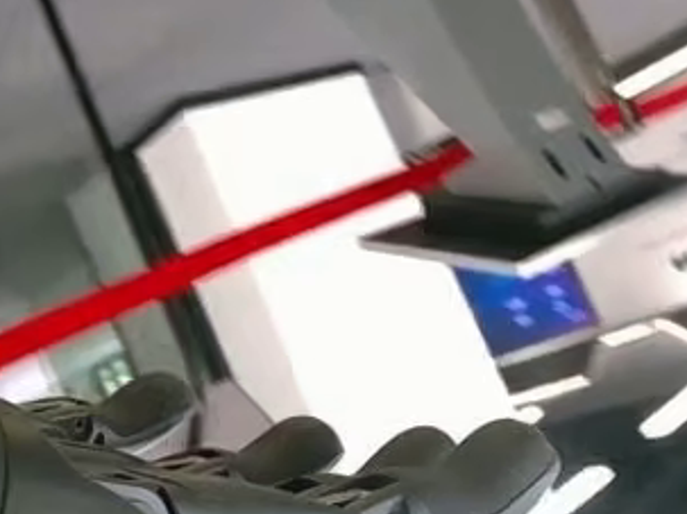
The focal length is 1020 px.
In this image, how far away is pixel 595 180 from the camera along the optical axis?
149.3 centimetres

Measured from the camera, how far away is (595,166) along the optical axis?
1.506 metres

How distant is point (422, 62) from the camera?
152.4cm

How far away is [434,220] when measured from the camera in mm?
1529
